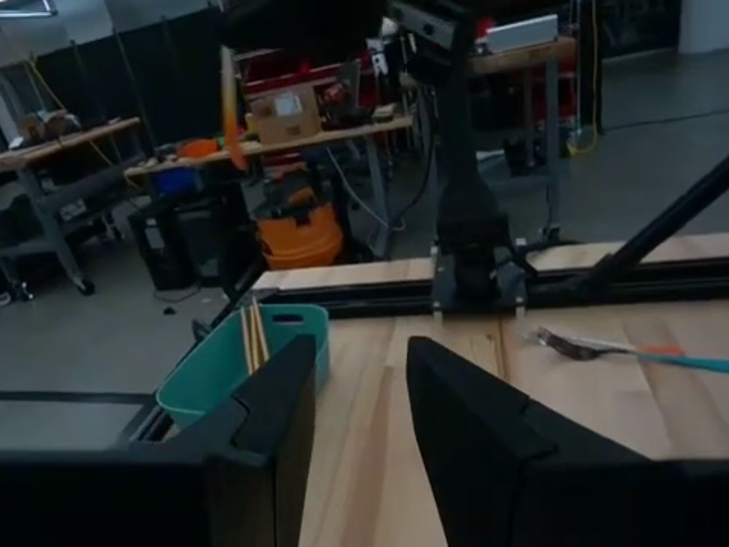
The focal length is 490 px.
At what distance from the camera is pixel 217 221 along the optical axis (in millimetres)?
2880

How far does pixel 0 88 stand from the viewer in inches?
165.06

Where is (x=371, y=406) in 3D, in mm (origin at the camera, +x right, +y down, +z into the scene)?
(7, 150, 555)

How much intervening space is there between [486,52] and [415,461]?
2340 millimetres

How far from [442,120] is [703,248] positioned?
0.418m

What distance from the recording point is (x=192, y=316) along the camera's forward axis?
2748 mm

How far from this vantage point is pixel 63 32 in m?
4.231

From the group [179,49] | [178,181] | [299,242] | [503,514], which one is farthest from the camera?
[179,49]

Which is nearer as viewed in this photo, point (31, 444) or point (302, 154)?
point (31, 444)

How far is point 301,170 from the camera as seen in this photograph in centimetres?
289.5

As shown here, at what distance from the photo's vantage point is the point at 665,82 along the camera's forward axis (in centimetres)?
512.4

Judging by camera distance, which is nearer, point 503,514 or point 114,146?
point 503,514

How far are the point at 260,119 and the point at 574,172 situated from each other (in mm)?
2184

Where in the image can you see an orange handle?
(233, 134)

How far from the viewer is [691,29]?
5.332 metres

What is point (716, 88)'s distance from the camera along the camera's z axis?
4.578m

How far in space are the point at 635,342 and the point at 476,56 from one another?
2.127 m

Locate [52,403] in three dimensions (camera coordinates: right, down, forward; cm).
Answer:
(-147.0, 61.2, 218.3)
